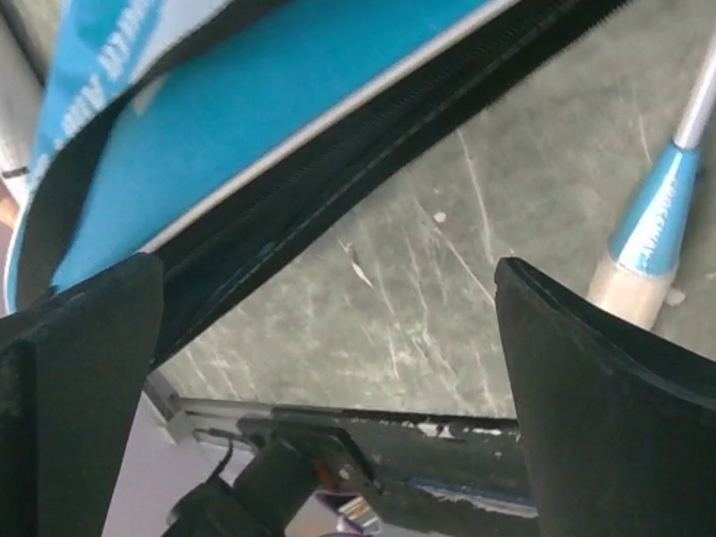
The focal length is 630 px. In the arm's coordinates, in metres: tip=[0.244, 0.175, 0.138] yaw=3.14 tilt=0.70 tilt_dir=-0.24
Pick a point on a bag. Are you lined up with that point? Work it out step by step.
Bag: pixel (213, 56)
Spot straight below the gripper: (561, 53)
Offset right in the picture ≈ -0.077 m
Offset up in the picture ≈ 0.012 m
Picture right, in the arm's axes = (cos(yaw), sin(yaw)) = (cos(3.14), sin(3.14)) = (-1.000, 0.002)
Picture up, in the arm's axes = (-sin(yaw), cos(yaw)) = (-0.002, -1.000)
Move = offset right × picture right + offset up × picture up = -0.077 × (-1.000, 0.002) + 0.012 × (-0.002, -1.000) = (0.077, -0.012) m
Goal = tip + move = (0.244, 0.175) + (0.077, -0.012) = (0.321, 0.163) m
Length of the move = √(0.077² + (-0.012)²) = 0.078 m
Lined up (within 0.02 m)? 0.078 ≥ 0.02, so no
